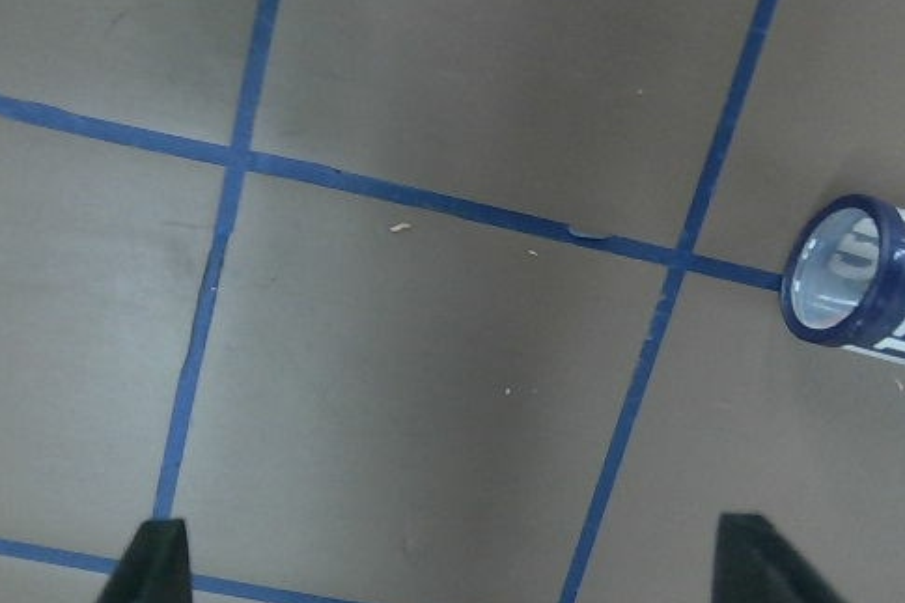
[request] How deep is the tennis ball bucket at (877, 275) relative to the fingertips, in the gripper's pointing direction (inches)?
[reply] That'd be 10.0 in.
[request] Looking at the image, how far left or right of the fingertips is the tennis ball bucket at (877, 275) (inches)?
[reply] 8.2 in to the right.
